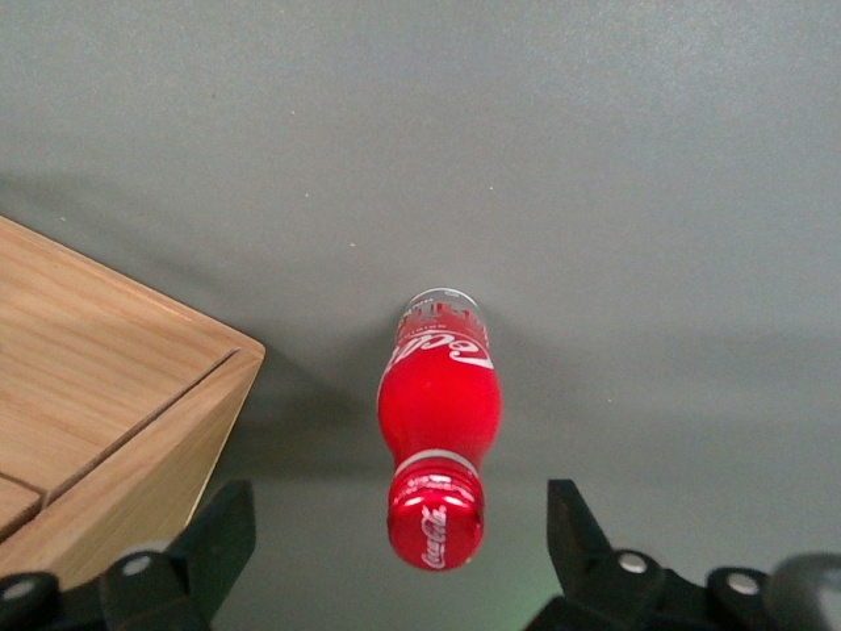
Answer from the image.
**how far from the coke bottle at (439, 401) are the gripper tips right now
Answer in a sentence.**
The gap from the gripper tips to the coke bottle at (439, 401) is around 3.8 centimeters.

